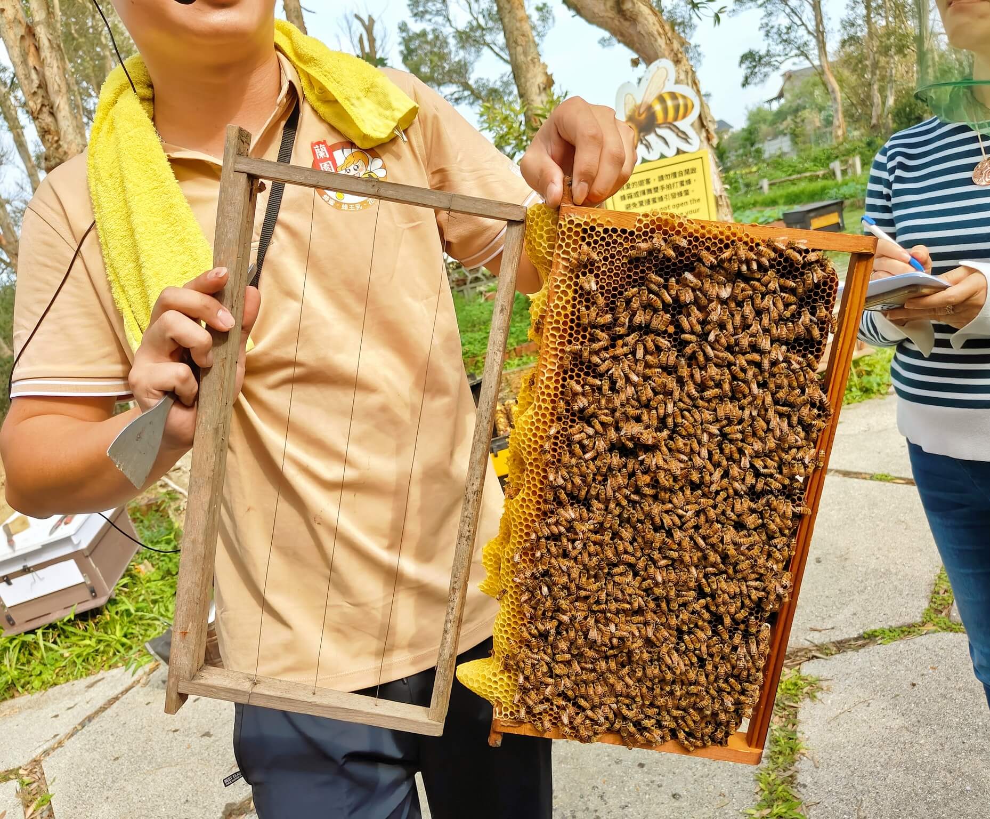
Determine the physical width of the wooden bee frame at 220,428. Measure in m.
0.243
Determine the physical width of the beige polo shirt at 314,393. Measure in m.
0.605
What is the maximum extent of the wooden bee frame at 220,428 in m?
0.451
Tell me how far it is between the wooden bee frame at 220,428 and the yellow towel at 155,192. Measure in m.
0.238
